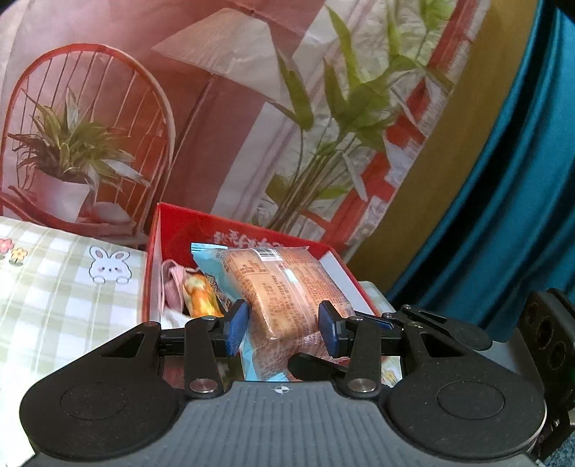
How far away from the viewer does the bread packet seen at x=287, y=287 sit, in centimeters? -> 16.9 cm.
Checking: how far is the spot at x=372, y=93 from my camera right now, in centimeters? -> 47.1 cm.
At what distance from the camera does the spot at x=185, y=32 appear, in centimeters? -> 31.2 cm.
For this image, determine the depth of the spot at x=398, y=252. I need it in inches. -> 31.9 in.
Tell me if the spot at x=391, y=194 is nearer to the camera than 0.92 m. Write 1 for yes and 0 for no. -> 1
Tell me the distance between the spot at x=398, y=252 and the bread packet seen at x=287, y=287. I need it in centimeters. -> 74.0 cm.
